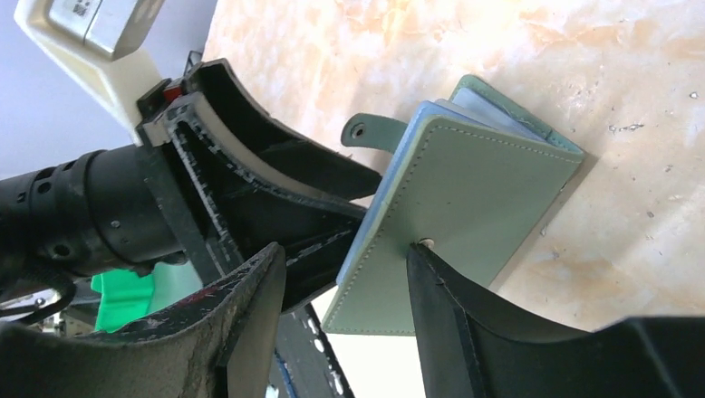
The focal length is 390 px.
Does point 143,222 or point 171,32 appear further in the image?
point 171,32

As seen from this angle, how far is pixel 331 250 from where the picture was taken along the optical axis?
0.180m

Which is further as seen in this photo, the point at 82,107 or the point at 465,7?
the point at 82,107

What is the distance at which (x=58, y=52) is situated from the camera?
13.2cm

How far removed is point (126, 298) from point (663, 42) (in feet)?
2.517

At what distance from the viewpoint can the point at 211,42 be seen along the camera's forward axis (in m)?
0.536

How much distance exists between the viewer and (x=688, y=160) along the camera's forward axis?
13.3 cm

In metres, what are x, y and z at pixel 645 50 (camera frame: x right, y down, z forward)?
(0.110, -0.056, 0.144)

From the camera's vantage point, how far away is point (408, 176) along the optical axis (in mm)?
129

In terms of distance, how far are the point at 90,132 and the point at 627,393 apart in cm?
73.7

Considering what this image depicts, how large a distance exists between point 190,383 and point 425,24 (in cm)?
22.6

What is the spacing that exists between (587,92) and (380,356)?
190mm

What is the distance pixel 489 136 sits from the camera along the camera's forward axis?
0.130 metres

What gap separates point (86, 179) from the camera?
170mm

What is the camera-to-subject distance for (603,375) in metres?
0.040

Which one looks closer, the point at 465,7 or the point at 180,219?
the point at 180,219

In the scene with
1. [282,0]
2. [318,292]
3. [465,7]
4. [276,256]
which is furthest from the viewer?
[282,0]

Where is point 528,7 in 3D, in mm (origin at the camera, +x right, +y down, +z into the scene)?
(83, -90, 181)

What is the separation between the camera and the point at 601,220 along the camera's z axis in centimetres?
15.4

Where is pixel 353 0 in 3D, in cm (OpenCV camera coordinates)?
(0.1, -14.7, 28.8)

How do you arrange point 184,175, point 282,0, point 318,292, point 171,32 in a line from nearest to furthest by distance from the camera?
1. point 184,175
2. point 318,292
3. point 282,0
4. point 171,32

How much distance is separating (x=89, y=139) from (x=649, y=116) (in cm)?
71.8

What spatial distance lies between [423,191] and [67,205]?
149 millimetres
